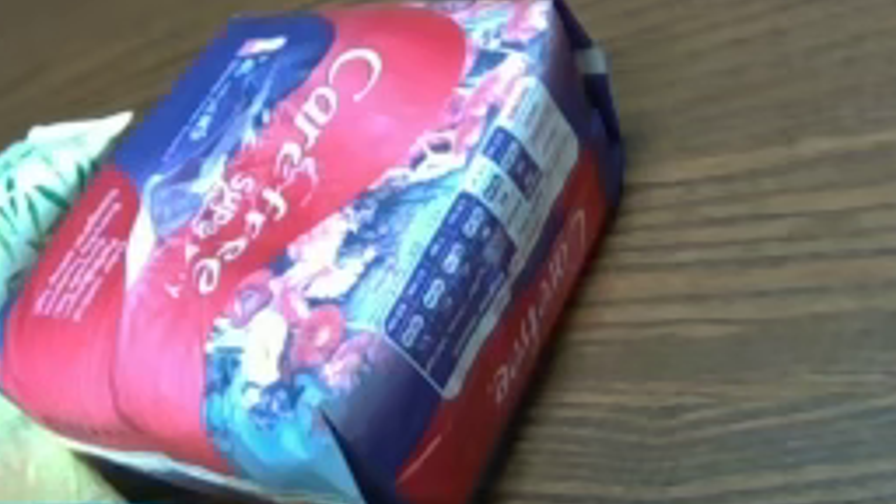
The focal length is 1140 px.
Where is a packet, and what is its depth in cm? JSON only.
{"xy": [285, 313], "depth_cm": 23.3}
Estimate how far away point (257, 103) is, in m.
0.282
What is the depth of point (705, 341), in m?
0.256
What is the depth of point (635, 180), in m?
0.295
